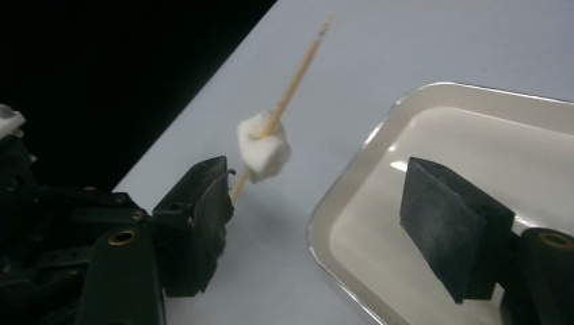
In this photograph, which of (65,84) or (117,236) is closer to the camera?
(117,236)

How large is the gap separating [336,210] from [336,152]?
5.7cm

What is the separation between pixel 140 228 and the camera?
0.070 m

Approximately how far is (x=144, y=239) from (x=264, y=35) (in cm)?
42.4

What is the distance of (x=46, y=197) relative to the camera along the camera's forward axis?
15.9 centimetres

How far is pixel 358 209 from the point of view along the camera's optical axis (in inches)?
8.18

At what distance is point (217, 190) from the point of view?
88 millimetres

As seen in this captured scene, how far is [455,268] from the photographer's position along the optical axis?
7.5 centimetres

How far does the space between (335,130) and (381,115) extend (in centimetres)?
4.1

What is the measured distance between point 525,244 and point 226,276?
8.64 inches

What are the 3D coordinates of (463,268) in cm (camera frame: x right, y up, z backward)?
(4.4, -2.6, -7.2)

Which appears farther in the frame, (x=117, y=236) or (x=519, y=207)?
(x=519, y=207)

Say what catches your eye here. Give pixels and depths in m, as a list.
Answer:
- marshmallow (264, 153): 0.097 m

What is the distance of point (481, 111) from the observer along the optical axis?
0.631 ft

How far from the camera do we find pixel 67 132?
2.022 ft

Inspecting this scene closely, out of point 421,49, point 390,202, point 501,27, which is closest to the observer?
point 390,202

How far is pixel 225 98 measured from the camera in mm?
403

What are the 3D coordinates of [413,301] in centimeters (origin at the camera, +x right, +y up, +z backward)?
(7.0, -7.6, -16.0)
